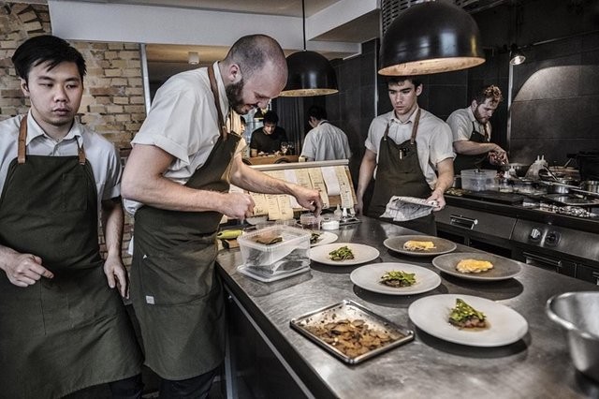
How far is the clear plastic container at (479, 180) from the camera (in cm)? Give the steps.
Edges: (460, 180), (498, 180)
Actual span ≈ 32.3 cm
Span in pixels = 498 − 460 = 38 px
Focal length ≈ 410 px
Depth = focal length × actual span ÷ span in pixels = 410 × 32.3 ÷ 38 = 348.5 cm
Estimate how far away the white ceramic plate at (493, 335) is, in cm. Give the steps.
Edges: (407, 310), (528, 330)
Actual span ≈ 33.3 cm
Span in pixels = √((528 − 407)² + (330 − 310)²) = 123 px
Depth = focal length × actual span ÷ span in pixels = 410 × 33.3 ÷ 123 = 111.0 cm
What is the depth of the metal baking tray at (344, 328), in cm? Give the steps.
Edges: (290, 321), (413, 337)
Actual span ≈ 36.0 cm
Span in pixels = √((413 − 290)² + (337 − 321)²) = 124 px
Depth = focal length × actual span ÷ span in pixels = 410 × 36.0 ÷ 124 = 119.0 cm
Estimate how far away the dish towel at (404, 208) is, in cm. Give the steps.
Edges: (386, 204), (436, 208)
Actual span ≈ 31.3 cm
Span in pixels = √((436 − 386)² + (208 − 204)²) = 50 px
Depth = focal length × actual span ÷ span in pixels = 410 × 31.3 ÷ 50 = 256.7 cm
